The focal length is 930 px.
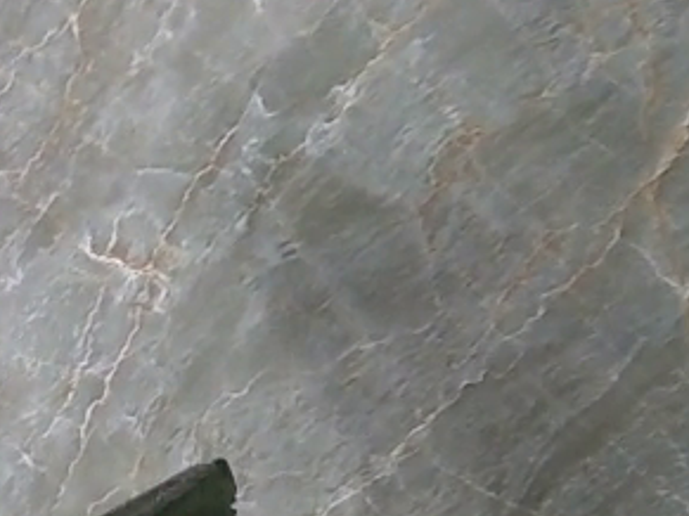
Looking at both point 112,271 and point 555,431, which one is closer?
point 555,431

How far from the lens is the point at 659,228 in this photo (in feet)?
0.591

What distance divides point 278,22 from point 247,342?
6.7cm

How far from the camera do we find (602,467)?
181 mm

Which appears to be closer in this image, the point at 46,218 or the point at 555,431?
the point at 555,431

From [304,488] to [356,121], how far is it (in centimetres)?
7.8

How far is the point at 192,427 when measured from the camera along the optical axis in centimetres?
20.5

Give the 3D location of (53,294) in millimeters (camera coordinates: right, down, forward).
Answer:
(-62, 9, 215)

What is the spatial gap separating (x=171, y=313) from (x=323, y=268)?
0.114 feet

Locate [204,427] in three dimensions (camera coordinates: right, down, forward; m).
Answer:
(-0.029, 0.037, 0.204)

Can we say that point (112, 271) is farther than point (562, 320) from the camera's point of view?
Yes

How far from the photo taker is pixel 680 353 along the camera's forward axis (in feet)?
0.582

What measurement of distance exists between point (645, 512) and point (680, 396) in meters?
0.025

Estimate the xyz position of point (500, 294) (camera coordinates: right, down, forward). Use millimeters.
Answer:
(32, 8, 188)

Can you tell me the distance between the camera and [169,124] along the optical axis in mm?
209

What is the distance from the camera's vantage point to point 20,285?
0.712ft

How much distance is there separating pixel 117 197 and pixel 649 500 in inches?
5.09

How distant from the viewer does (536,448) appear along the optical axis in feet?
0.605

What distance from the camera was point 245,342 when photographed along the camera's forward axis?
0.203 meters

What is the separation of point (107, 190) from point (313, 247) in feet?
0.154

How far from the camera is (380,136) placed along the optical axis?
0.197m
